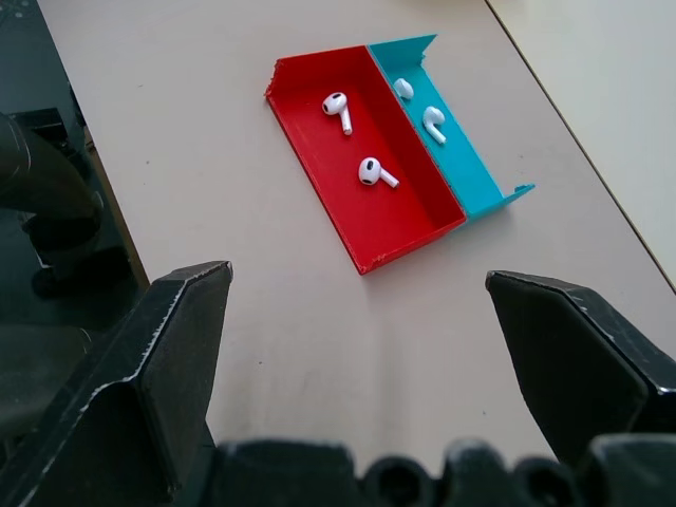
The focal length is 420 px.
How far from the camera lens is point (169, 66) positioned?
0.927 ft

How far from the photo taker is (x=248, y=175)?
0.274 m

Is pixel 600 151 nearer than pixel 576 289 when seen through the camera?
No

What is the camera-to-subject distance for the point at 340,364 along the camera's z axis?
0.251 meters

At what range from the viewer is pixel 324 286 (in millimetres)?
265

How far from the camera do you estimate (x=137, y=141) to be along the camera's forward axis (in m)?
0.257

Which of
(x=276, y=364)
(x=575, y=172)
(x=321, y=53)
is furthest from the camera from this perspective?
(x=575, y=172)

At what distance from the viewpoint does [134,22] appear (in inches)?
11.25

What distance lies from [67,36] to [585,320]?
1.071 ft

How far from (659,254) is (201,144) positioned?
1.322ft

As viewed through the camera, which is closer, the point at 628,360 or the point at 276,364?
the point at 628,360

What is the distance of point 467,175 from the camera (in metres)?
0.329

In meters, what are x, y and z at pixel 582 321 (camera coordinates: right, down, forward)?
(0.041, 0.012, 0.069)

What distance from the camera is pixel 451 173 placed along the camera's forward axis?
1.064 feet

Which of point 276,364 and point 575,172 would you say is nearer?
point 276,364

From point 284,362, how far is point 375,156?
0.162 m

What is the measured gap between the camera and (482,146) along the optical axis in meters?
0.351

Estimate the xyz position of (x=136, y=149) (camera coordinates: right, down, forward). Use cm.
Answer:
(-12.0, -6.3, 25.5)

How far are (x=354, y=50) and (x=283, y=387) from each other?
0.768 ft

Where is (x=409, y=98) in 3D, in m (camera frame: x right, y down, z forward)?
(0.062, -0.124, 0.336)

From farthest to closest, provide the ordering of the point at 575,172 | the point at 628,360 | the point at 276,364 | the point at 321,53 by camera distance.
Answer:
the point at 575,172 → the point at 321,53 → the point at 276,364 → the point at 628,360

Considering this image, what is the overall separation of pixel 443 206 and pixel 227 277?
8.60 inches

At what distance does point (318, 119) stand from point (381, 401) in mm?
198
